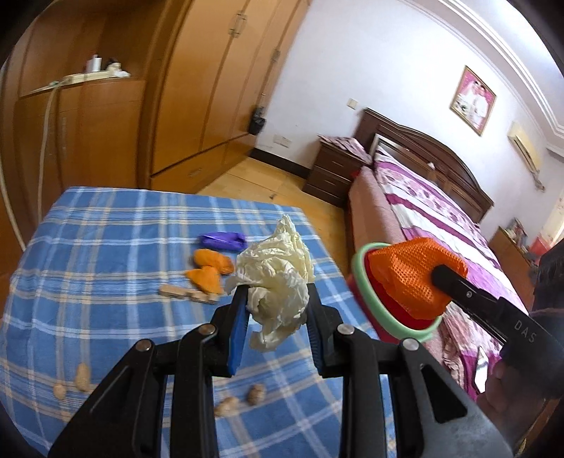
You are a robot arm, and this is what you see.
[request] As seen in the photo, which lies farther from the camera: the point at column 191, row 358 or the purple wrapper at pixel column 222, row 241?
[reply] the purple wrapper at pixel column 222, row 241
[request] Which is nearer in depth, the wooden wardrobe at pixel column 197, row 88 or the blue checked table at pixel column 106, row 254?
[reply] the blue checked table
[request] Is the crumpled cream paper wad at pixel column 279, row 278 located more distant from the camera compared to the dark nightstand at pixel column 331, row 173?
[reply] no
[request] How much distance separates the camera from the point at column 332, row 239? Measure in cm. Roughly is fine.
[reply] 156 cm
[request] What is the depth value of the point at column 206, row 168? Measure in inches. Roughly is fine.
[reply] 52 in
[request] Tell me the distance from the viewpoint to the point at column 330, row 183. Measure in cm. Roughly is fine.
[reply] 191 cm
